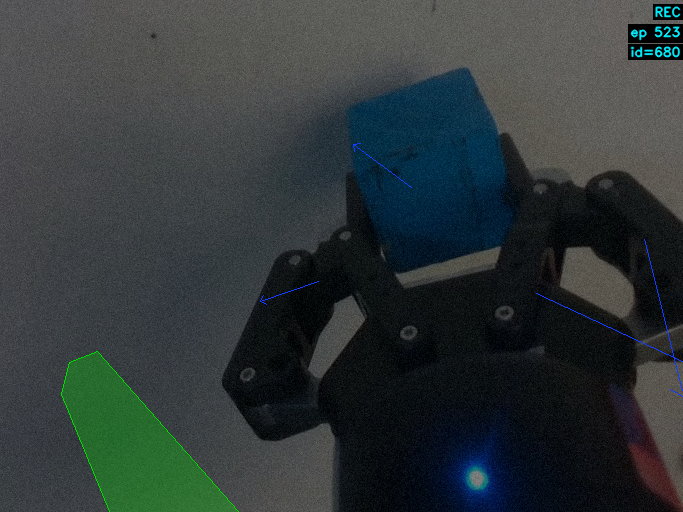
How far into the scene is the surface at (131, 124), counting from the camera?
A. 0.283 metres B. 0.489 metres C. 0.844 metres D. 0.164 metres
A. 0.283 metres
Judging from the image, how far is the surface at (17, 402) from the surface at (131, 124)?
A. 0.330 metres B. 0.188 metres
B. 0.188 metres
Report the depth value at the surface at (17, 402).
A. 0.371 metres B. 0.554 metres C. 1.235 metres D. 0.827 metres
A. 0.371 metres
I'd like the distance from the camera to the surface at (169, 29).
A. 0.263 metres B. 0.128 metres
A. 0.263 metres
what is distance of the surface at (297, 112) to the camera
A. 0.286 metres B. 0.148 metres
A. 0.286 metres
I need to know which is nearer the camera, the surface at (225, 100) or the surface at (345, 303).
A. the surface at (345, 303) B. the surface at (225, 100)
B. the surface at (225, 100)
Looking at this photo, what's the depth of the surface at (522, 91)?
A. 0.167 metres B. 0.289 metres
B. 0.289 metres
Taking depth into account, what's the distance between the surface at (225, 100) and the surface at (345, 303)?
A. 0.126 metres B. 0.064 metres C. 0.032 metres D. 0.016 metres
A. 0.126 metres
